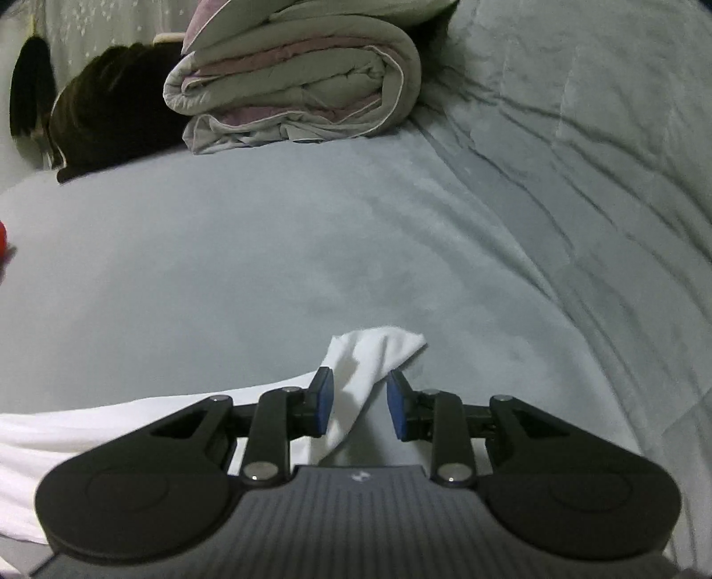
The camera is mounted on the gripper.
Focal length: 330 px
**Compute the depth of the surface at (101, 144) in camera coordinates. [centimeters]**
About 54.2 cm from the camera.

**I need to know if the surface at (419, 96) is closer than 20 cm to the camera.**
No.

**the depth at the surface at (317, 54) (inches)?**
Close to 17.7 in.

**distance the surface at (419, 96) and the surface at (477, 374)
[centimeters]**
Around 56.0 cm.

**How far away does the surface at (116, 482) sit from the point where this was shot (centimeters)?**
The camera is 4.3 cm from the surface at (116, 482).

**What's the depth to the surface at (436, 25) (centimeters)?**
Approximately 47.3 cm.

